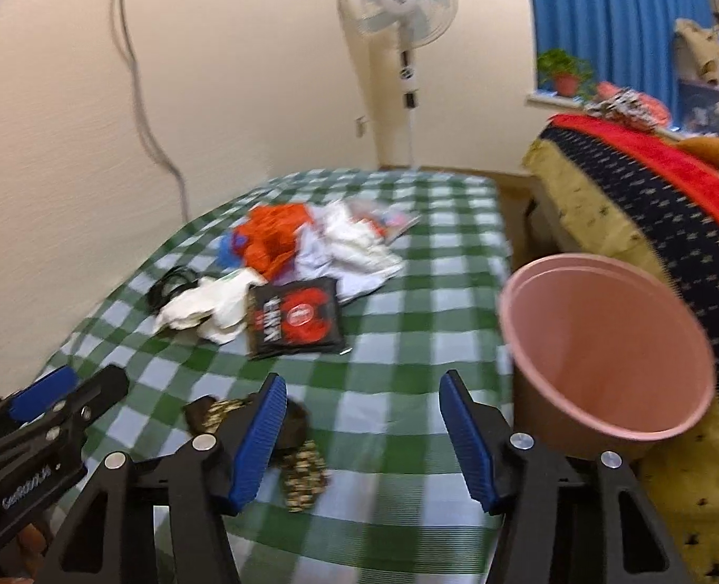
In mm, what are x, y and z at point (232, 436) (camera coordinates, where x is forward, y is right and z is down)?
(78, -35, 39)

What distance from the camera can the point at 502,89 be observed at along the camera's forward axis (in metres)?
1.188

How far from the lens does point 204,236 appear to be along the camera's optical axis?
43.6cm

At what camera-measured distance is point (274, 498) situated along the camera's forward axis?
154 millimetres

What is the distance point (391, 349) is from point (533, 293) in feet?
0.654

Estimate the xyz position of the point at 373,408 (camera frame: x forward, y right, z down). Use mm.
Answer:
(200, 9, 75)

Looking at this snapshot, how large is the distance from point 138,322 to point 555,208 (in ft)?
3.132

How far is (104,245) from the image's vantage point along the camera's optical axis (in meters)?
0.336

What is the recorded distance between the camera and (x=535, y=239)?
1.070 metres

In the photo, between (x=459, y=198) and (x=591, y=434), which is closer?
(x=591, y=434)

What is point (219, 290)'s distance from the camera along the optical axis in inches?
10.99

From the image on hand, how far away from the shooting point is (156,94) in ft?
1.170

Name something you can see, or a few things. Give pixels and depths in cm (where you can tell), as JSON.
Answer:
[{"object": "dark patterned wrapper", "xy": [304, 466], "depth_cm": 15.6}, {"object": "starry blanket", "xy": [679, 219]}, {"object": "pink bin", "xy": [605, 361], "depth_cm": 34.6}]

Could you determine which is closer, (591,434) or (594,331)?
(591,434)

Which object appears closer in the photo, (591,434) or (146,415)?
(591,434)

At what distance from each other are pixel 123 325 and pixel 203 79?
44.4 centimetres

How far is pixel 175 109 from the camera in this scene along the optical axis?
1.317 feet

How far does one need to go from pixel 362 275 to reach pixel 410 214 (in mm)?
144
